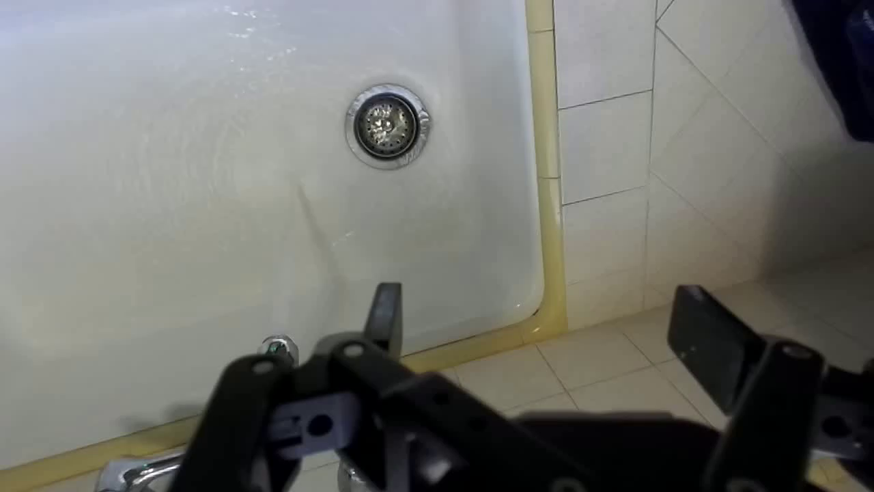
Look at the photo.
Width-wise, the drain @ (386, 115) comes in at 11.2 cm.
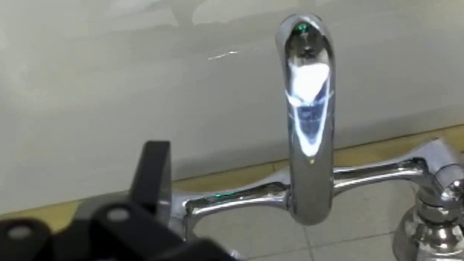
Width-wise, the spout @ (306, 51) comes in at 2.7 cm.
